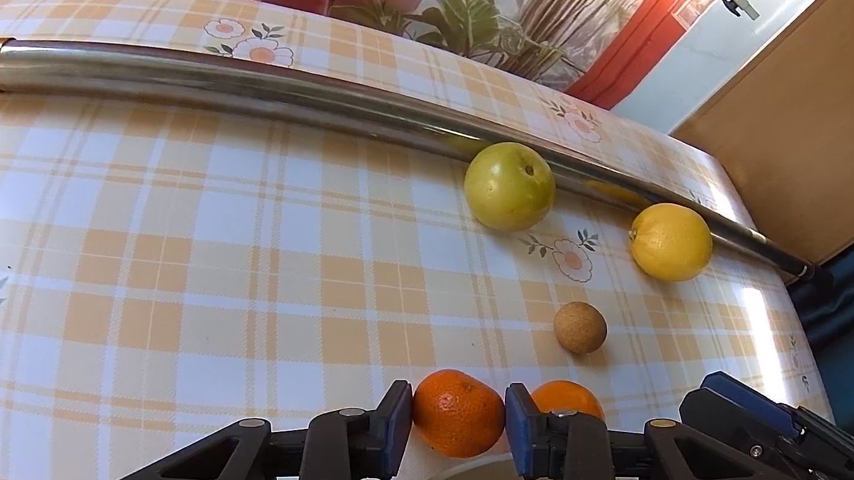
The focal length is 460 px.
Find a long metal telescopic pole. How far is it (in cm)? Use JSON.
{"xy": [282, 86], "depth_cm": 19.7}
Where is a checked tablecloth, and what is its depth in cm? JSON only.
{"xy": [191, 269], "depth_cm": 15.9}
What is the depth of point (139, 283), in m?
0.14
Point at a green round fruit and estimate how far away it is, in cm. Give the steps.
Pixel: (508, 187)
Edge pixels: (463, 183), (555, 191)
Size in pixels = sqrt((555 - 463)**2 + (191 - 183)**2) = 92 px
Physical size ~ 4.8 cm
Depth = focal length * physical size / size in pixels = 460 * 4.8 / 92 = 24.0 cm
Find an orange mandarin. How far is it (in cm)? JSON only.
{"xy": [458, 430], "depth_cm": 13.4}
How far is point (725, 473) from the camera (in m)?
0.07
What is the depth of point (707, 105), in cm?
55.9
